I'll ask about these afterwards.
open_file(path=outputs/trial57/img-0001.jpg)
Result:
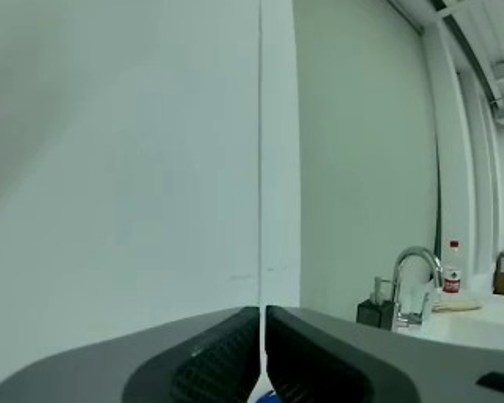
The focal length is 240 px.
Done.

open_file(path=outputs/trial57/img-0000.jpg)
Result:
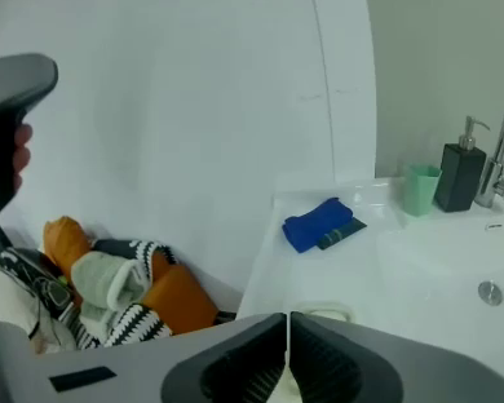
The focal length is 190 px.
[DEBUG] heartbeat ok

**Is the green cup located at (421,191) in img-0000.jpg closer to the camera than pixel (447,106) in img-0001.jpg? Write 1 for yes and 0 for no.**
1

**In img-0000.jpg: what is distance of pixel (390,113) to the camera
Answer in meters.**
Roughly 0.480 metres.

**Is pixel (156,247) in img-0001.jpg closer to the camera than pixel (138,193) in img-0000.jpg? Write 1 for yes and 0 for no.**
1

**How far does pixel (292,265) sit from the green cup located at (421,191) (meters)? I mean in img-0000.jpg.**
Roughly 0.300 metres.

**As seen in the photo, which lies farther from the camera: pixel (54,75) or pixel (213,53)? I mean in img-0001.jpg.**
Pixel (213,53).

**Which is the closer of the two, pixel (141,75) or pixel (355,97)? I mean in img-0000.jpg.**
Pixel (355,97).

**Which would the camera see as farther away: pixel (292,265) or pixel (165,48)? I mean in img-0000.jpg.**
Pixel (165,48).

